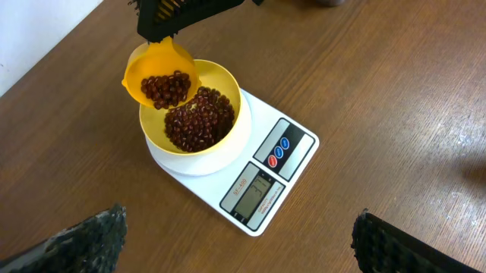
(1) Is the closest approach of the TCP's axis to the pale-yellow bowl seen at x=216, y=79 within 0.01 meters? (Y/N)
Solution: N
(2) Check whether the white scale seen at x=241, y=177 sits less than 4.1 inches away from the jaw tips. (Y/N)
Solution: N
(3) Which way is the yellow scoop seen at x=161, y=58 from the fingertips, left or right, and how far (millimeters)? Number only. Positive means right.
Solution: -69
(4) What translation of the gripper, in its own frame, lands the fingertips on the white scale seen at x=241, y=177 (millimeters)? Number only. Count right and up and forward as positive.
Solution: (-2, -111, 186)
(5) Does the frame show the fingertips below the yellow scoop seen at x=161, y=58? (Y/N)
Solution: Y
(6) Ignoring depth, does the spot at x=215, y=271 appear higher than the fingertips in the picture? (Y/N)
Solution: N
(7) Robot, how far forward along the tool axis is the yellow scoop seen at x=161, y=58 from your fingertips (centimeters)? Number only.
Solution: 14.4
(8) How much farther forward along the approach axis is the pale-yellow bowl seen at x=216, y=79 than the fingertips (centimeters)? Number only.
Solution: 24.2
